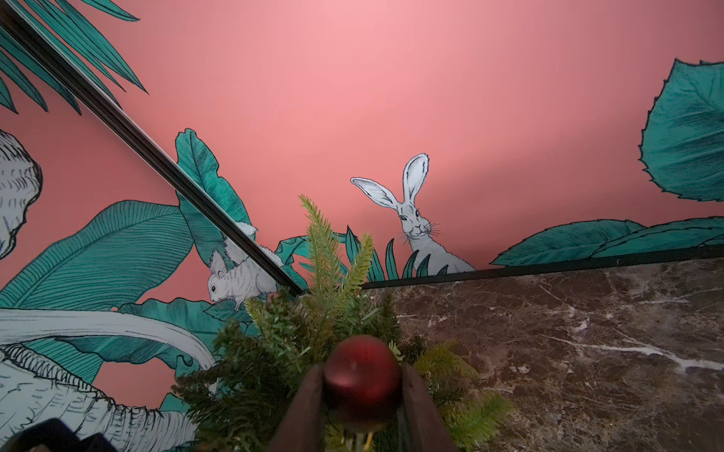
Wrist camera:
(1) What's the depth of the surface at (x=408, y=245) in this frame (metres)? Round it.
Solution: 0.58
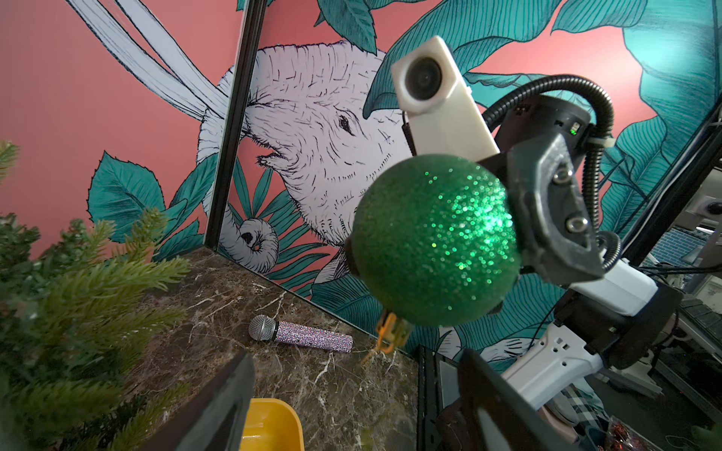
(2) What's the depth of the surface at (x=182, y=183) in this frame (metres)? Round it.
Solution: 0.67
